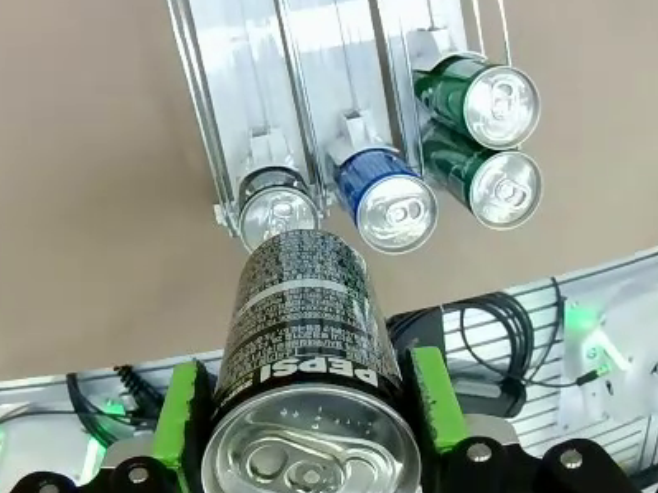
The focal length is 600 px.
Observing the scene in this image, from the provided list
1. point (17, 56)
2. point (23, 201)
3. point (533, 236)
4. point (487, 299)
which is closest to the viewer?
point (17, 56)

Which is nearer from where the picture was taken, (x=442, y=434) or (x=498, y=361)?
(x=442, y=434)

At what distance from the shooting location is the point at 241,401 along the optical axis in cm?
12.2

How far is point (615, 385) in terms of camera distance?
2.414ft

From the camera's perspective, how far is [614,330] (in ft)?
2.406

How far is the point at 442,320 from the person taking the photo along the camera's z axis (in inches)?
28.77

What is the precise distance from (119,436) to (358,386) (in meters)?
0.685

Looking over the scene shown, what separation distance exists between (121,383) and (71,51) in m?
0.420

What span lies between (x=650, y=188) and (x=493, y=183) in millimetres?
290

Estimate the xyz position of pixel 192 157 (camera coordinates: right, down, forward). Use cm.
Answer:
(-11.1, -7.3, 47.6)

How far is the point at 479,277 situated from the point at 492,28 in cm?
22.7

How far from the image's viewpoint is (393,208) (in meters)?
0.362

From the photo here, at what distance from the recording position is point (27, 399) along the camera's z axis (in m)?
0.693

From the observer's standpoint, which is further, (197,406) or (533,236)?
(533,236)

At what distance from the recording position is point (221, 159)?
47.9 centimetres

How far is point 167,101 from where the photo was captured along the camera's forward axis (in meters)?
0.455

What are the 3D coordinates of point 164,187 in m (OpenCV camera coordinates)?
(-0.137, -0.049, 0.481)

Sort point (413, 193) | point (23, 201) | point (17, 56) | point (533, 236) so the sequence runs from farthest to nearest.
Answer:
point (533, 236) → point (23, 201) → point (17, 56) → point (413, 193)

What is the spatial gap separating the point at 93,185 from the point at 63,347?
166 mm

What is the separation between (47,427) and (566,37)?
73.7cm

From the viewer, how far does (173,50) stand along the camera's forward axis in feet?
1.447

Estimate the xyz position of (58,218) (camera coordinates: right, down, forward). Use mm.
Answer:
(-232, -22, 478)

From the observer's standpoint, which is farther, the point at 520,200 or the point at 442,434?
the point at 520,200
